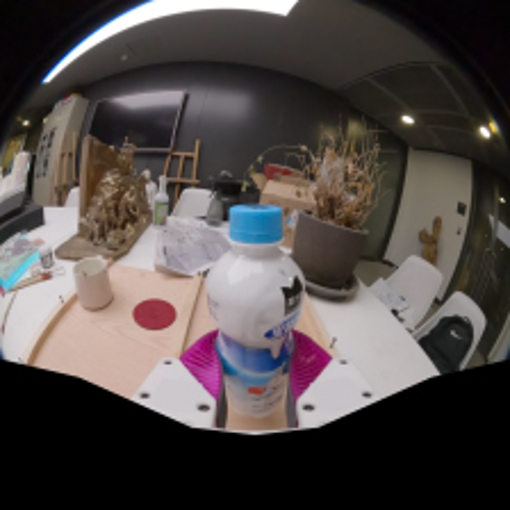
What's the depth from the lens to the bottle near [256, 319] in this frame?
8.8 cm
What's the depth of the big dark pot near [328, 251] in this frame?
49.6 cm
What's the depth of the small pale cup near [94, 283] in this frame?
27.0 cm
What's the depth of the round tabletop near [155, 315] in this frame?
33.1 cm
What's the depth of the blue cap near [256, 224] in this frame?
8.9 cm
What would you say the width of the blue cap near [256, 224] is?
1.7 cm
